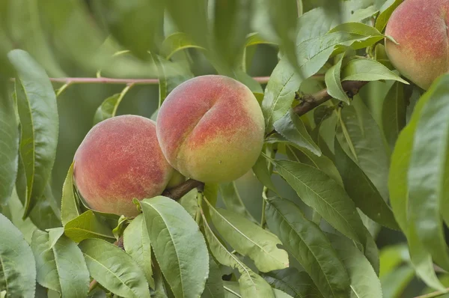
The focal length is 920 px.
In the real world, how long is the fruit cluster in mm?
=> 125 millimetres.
Now determine: the peach at (x=211, y=129) or the small twig at (x=125, y=81), which is farther from the camera?
=> The small twig.
depth of the sunlit leaf at (x=35, y=124)
Report lengths in mm.
=> 609 millimetres.
